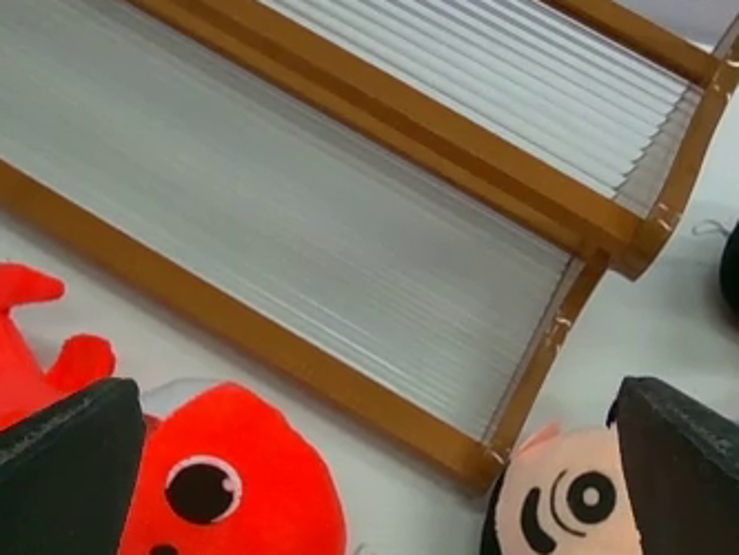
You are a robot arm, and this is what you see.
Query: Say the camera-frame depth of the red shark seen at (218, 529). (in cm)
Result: 27.8
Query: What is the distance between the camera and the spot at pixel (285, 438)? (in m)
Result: 0.308
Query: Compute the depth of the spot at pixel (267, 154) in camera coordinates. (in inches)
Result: 20.1
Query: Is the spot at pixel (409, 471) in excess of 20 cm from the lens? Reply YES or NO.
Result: YES
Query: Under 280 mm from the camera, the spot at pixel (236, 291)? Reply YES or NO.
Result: NO
